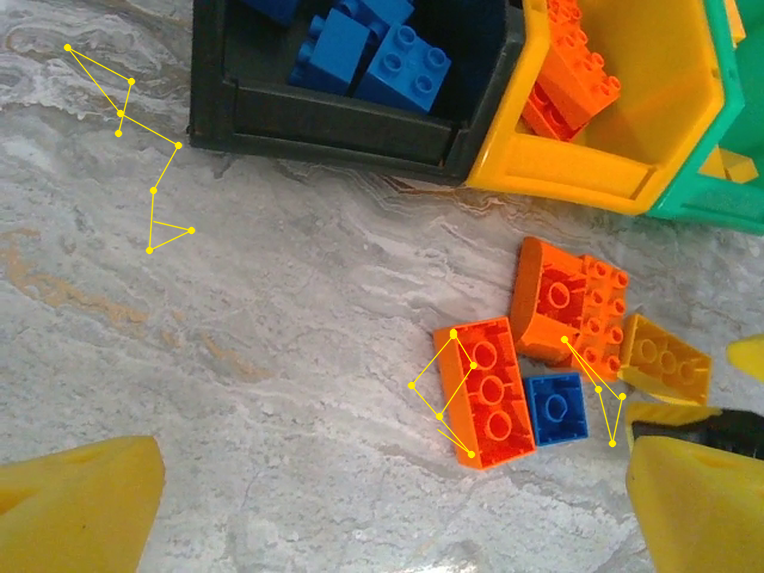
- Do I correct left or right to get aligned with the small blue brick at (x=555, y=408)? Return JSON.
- {"value": "right"}
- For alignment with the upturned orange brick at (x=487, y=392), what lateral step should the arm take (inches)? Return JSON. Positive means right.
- {"right_in": 1.7}
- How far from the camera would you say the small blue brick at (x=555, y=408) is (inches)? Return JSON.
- {"value_in": 9.0}
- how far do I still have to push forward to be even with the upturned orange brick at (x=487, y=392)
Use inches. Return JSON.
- {"value_in": 4.2}
